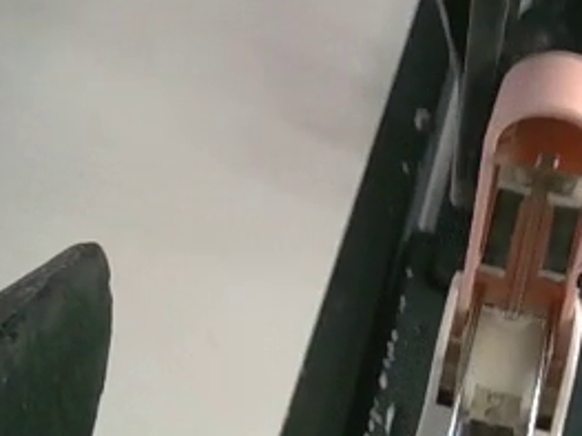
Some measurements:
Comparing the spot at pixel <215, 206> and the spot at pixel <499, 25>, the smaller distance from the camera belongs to the spot at pixel <499, 25>.
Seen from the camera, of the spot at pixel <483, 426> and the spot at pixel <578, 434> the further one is the spot at pixel <578, 434>.
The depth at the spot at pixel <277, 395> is 0.467 m.
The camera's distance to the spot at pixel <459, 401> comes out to 0.181 m.
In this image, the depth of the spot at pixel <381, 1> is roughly 0.633 m.
